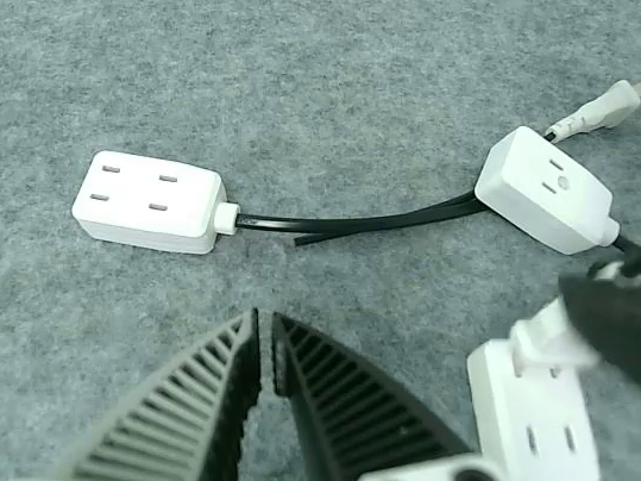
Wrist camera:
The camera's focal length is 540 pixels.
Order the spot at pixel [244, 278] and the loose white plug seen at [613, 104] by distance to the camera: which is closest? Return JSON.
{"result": "spot at pixel [244, 278]"}
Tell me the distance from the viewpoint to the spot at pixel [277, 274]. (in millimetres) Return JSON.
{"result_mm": 203}
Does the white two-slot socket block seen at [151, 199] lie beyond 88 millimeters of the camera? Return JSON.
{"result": true}
